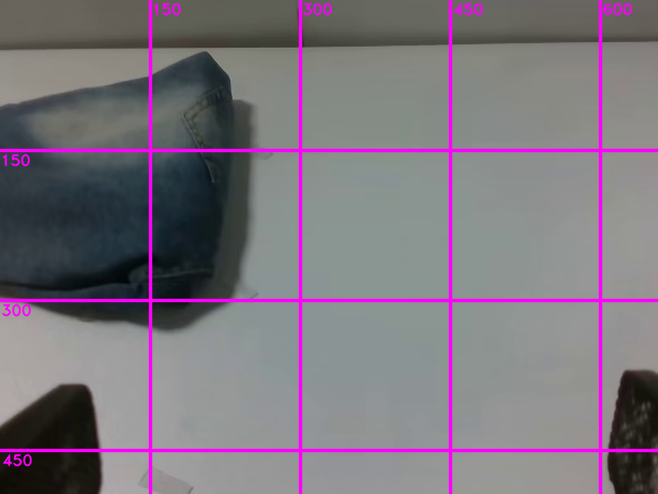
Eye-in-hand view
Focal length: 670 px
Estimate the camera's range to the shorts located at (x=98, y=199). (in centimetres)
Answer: 48.2
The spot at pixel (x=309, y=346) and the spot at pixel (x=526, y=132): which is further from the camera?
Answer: spot at pixel (x=526, y=132)
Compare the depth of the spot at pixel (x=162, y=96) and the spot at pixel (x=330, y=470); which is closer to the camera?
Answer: spot at pixel (x=330, y=470)
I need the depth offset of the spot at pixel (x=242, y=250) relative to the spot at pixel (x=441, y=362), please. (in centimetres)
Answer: 7.3
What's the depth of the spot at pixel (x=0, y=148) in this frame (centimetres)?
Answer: 50.7
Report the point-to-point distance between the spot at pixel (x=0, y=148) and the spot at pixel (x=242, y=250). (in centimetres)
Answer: 19.4
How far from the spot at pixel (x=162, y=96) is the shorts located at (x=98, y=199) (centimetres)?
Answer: 12.3
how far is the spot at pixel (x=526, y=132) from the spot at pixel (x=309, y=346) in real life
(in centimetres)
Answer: 27.9
